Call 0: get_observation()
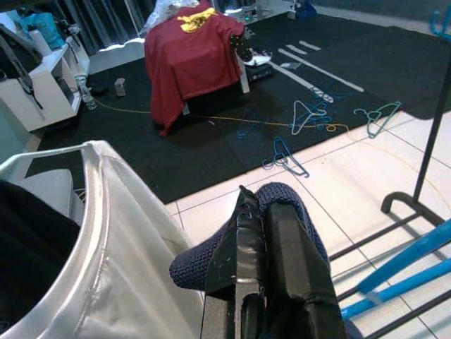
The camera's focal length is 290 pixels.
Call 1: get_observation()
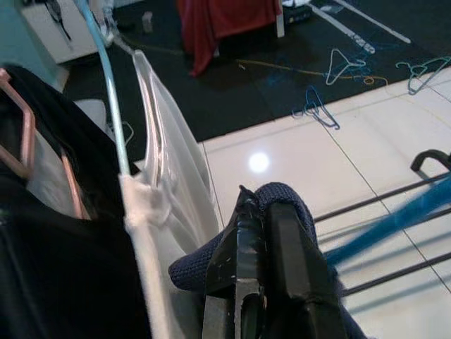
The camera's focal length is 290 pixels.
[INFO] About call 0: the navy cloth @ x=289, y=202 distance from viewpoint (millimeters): 91
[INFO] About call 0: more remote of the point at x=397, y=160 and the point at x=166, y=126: point at x=166, y=126
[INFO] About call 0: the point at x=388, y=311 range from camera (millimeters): 776
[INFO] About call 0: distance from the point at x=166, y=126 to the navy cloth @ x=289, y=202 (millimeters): 1534
